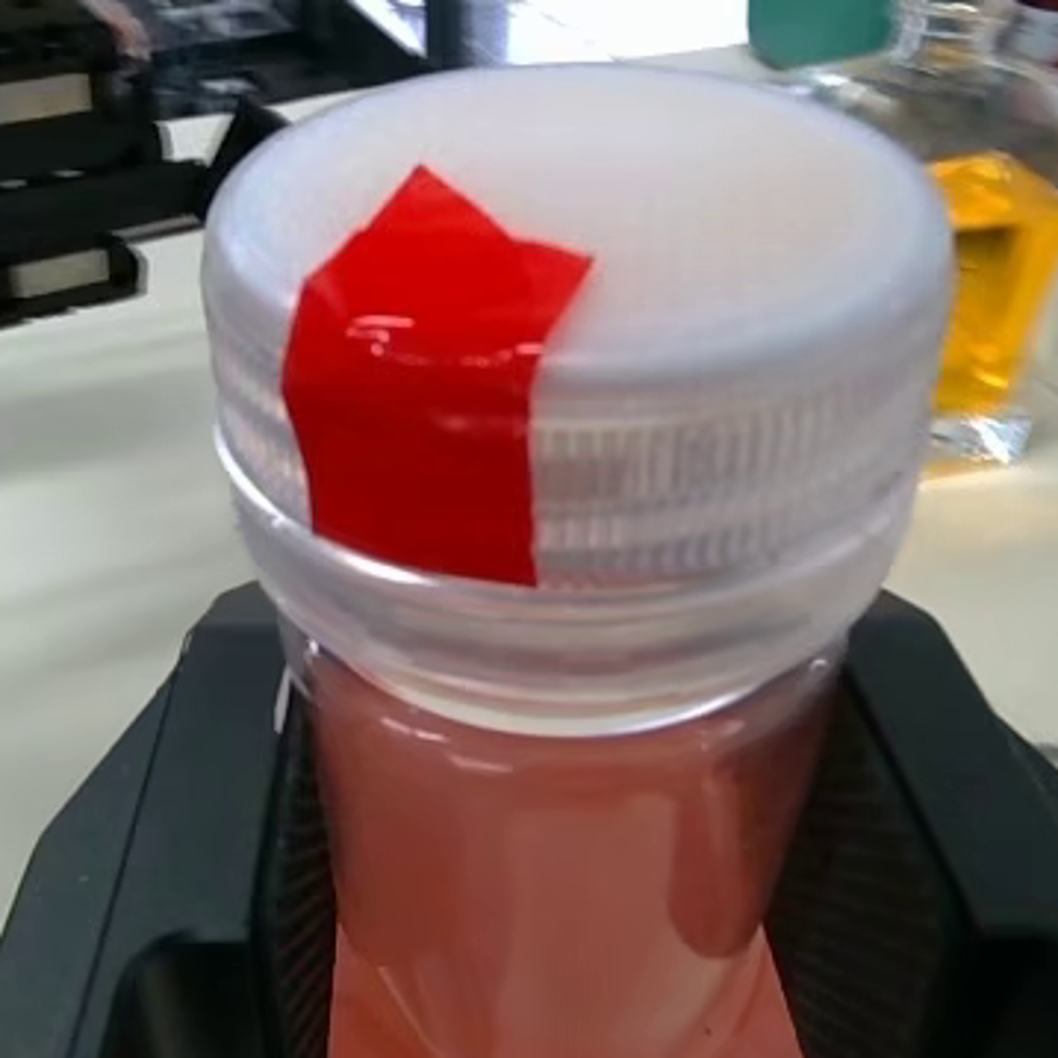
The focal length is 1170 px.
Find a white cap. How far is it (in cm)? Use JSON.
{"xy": [729, 590], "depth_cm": 5.8}
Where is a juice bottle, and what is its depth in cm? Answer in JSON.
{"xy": [579, 355], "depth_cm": 5.3}
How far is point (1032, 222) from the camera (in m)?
0.32
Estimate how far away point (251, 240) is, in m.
0.06
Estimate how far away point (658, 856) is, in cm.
6.8
